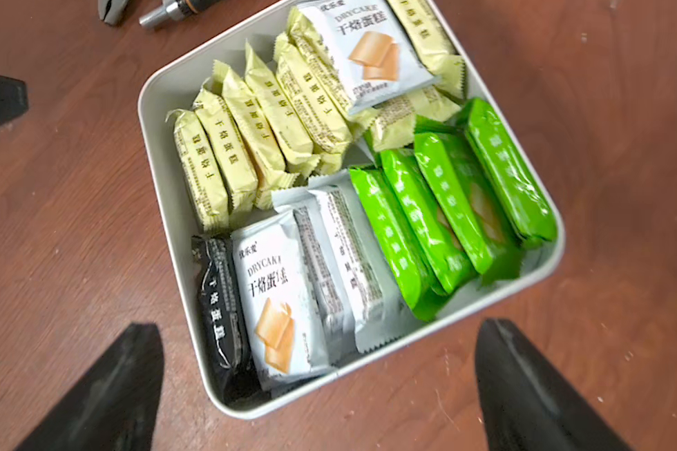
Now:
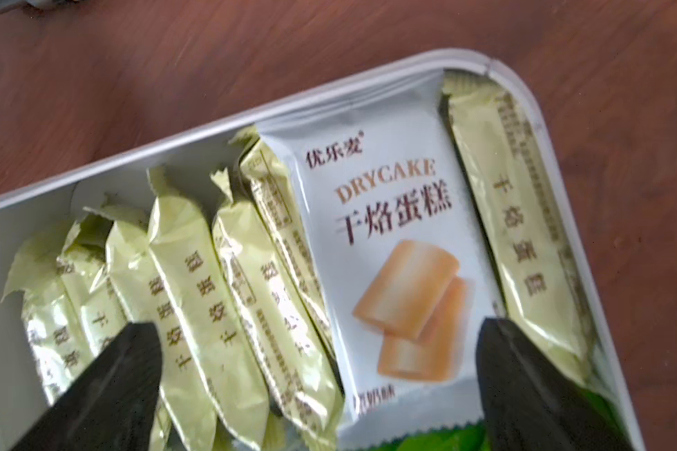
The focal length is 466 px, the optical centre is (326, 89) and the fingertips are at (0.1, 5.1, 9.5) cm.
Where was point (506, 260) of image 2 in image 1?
[412, 31]
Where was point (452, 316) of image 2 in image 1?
[393, 56]
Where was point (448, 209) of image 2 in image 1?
[385, 20]
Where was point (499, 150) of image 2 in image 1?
out of view
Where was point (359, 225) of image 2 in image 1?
[347, 28]
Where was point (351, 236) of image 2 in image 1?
[344, 32]
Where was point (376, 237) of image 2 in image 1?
[354, 31]
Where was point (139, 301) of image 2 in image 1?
[241, 109]
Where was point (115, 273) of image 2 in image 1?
[228, 98]
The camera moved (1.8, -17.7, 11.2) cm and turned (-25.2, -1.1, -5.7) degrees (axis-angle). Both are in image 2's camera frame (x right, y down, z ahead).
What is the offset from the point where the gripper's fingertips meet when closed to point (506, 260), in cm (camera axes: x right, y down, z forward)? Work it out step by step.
In image 1: (412, 31)
Lens distortion: small
Without the rotation = (412, 31) rotated by (25.2, 1.1, 5.7) degrees = (455, -194)
Disparity in y = -194 − 260 = -454 px
Pixels from centre = -194 − 89 = -283 px
Depth = (focal length × move down − pixels from centre × move ahead) ÷ disparity = (466 × (-17.7) − (-283) × 11.2) ÷ (-454) = (-8248.2 − (-3169.6)) ÷ (-454) = -5078.6 ÷ (-454) = 11.2 cm
Right of the camera ≈ 4.3 cm
Down from the camera ≈ 3.8 cm
From the fingertips = (right, down, depth) − fingertips = (4.3, 3.8, 11.2) − (0.1, 5.1, 9.5) = (4.2, -1.3, 1.7) cm
Between the fingers? no
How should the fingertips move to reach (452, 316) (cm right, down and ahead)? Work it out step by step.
In image 1: (393, 56)
Lens distortion: small
Without the rotation = (393, 56) rotated by (25.2, 1.1, 5.7) degrees = (427, -163)
Disparity in y = -163 − 316 = -479 px
Pixels from centre = -163 − 89 = -252 px
Depth = (focal length × move down − pixels from centre × move ahead) ÷ disparity = (466 × (-17.7) − (-252) × 11.2) ÷ (-479) = (-8248.2 − (-2822.4)) ÷ (-479) = -5425.8 ÷ (-479) = 11.3 cm
Right of the camera ≈ 3.1 cm
Down from the camera ≈ 5.2 cm
From the fingertips = (right, down, depth) − fingertips = (3.1, 5.2, 11.3) − (0.1, 5.1, 9.5) = (3.0, 0.1, 1.8) cm
Between the fingers? no
